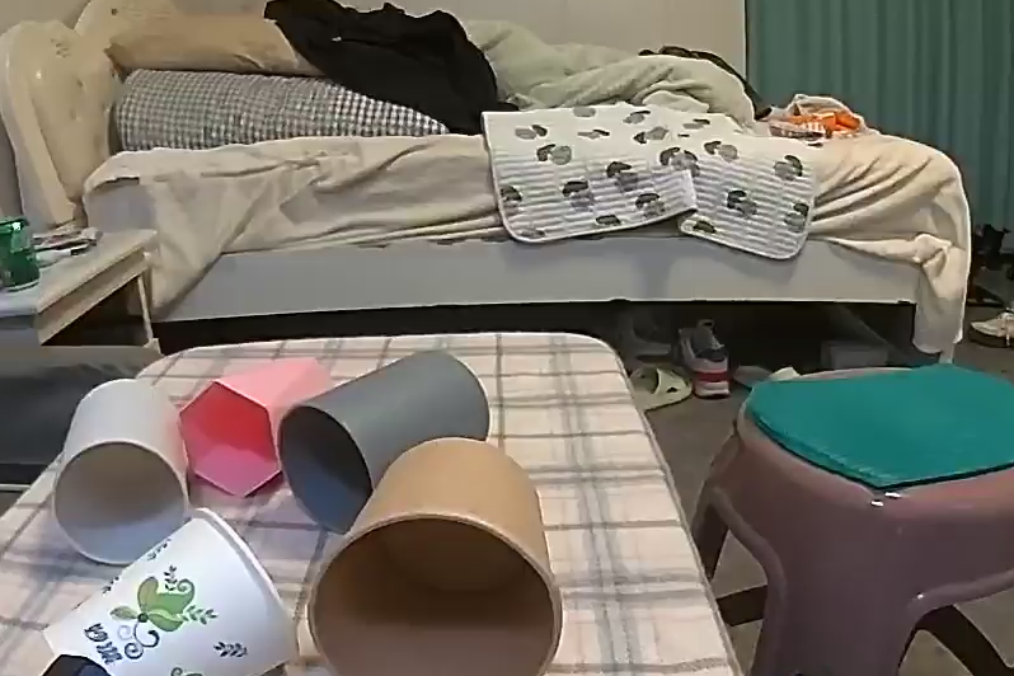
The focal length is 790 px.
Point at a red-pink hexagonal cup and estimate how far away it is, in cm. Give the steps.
Pixel: (245, 432)
Edges: (206, 483), (275, 360)
Apparent size = √((275 - 206)² + (483 - 360)²) = 141 px
Physical size ≈ 8.3 cm
Depth = focal length × physical size / apparent size = 790 × 8.3 / 141 = 46.5 cm
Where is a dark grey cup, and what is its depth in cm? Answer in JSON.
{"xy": [379, 432], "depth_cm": 37.6}
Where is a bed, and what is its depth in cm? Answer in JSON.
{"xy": [512, 197], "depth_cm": 148.8}
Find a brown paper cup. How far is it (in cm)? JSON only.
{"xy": [436, 591], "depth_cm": 33.8}
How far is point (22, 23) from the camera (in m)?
1.361
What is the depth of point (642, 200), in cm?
146.4
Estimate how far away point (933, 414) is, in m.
0.576
